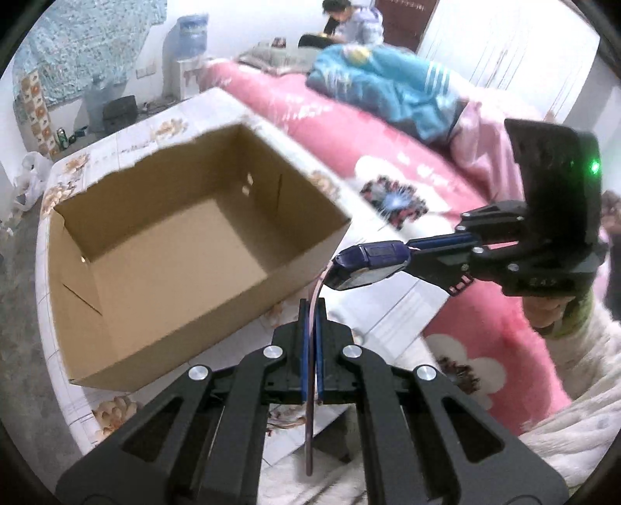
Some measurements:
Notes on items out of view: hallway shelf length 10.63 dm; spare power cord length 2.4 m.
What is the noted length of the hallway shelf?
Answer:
The hallway shelf is noted as 10.63 dm long.
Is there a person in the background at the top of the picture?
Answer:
Yes, there is.
Estimate the true distance between the open cardboard box at (x=167, y=249) and the pink blanket at (x=349, y=132). Answer in centimetres.
Answer:
44 cm
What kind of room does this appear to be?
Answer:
It appears to be a bedroom.
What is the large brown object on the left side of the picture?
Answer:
An open cardboard box
